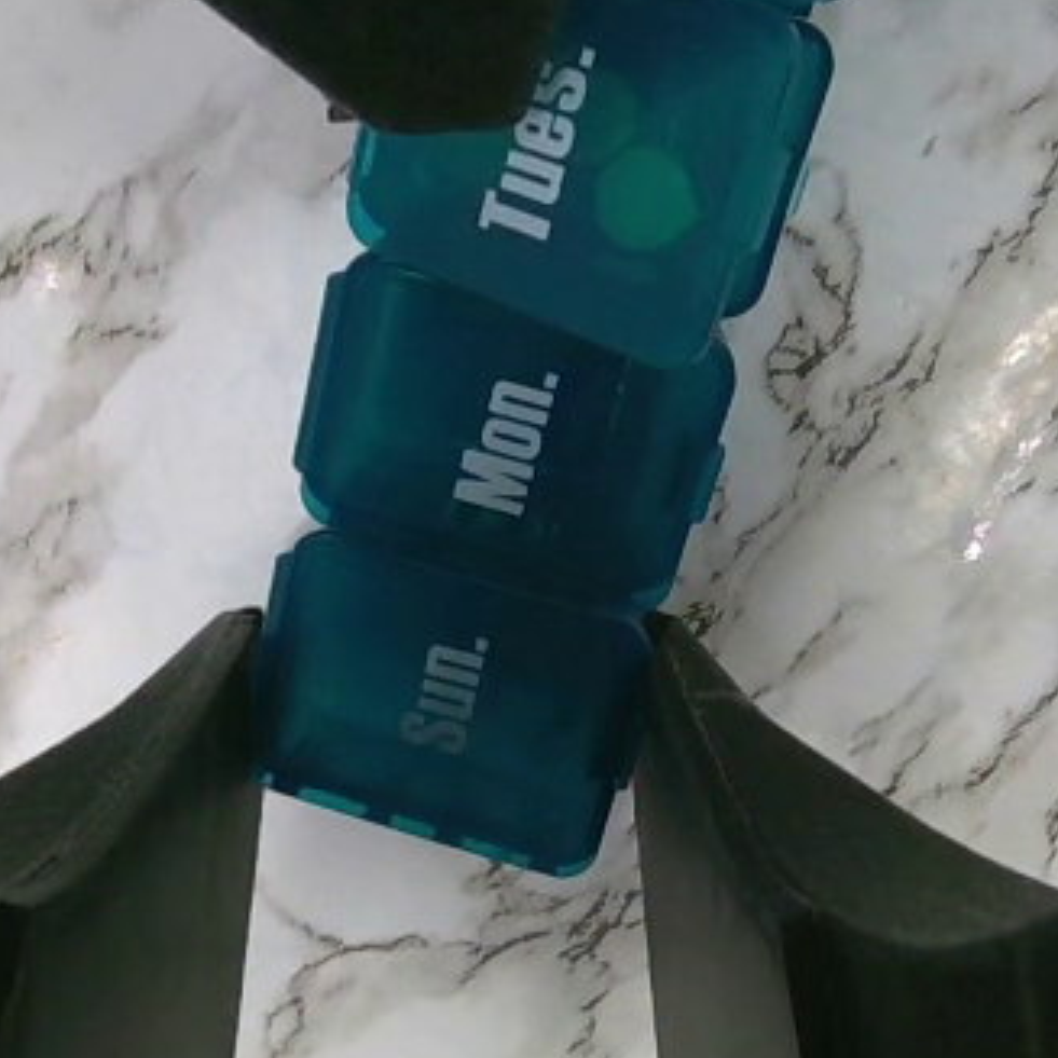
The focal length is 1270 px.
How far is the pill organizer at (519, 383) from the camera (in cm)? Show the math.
True size ≈ 3.9 cm
Edge pixels: (353, 170), (758, 292)
Apparent size = √((758 - 353)² + (292 - 170)²) = 423 px
Depth = focal length × true size / apparent size = 1270 × 3.9 / 423 = 11.7 cm
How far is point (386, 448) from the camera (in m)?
0.124
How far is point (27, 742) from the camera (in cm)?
17.2
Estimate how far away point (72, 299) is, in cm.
15.1
